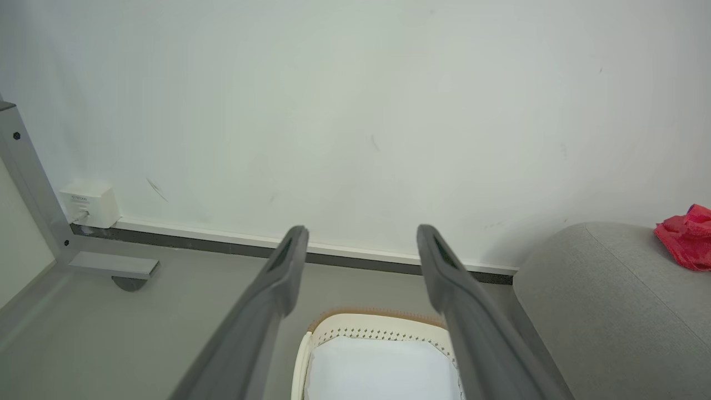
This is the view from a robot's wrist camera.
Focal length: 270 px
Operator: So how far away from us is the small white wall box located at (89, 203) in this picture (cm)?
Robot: About 57.9 centimeters
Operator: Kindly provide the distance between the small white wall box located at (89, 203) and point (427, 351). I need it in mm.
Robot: About 788 millimeters
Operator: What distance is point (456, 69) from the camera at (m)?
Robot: About 0.507 meters
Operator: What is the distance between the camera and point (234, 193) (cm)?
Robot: About 63.5 centimeters
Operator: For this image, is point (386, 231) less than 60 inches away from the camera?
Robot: Yes
